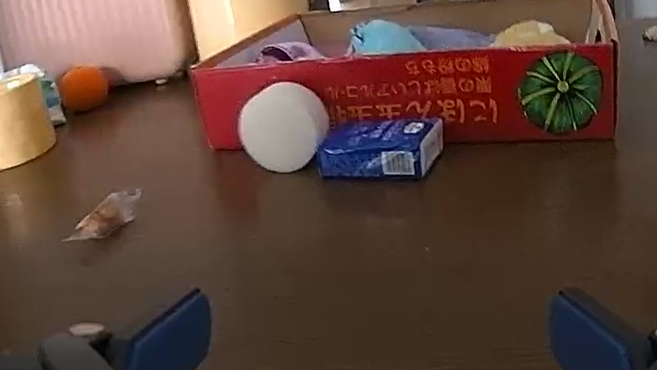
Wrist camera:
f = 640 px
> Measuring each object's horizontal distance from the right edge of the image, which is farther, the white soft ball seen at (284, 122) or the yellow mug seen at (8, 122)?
the yellow mug
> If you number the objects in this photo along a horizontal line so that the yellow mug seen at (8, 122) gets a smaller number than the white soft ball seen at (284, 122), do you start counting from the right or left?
left
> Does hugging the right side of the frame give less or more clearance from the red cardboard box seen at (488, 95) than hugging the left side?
less
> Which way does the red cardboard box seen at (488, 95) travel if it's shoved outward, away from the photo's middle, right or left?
right
